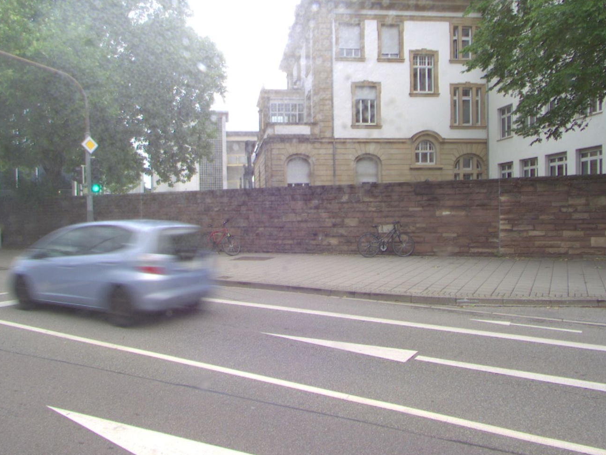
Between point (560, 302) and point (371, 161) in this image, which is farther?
point (371, 161)

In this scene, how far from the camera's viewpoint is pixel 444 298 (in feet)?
28.2

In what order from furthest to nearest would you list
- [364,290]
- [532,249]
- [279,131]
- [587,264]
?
[279,131] → [532,249] → [587,264] → [364,290]

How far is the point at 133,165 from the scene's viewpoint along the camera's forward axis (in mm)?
26686

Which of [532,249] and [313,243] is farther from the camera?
[313,243]

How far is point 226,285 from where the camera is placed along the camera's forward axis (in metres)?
6.96

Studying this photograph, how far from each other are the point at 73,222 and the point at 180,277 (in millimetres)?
15686

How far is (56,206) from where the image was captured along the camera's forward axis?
2012 centimetres

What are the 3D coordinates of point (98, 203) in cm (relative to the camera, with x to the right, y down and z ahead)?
(-872, -98, 1921)

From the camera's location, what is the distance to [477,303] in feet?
27.7

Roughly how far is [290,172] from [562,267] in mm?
20558

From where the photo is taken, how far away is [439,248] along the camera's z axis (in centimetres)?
1452

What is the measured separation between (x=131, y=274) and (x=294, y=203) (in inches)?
395

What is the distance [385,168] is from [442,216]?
57.0 feet

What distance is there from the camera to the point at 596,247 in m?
13.2

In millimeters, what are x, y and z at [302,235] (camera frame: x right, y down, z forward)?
(-36, 239, 15988)

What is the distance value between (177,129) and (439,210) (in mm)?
17955

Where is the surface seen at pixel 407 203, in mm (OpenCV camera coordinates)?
(3271, -748, 14735)

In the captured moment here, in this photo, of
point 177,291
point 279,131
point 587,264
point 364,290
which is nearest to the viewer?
point 177,291

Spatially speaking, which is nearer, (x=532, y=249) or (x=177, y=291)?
(x=177, y=291)

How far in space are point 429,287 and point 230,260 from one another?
449cm

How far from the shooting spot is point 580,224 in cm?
1331

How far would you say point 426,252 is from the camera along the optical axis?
576 inches
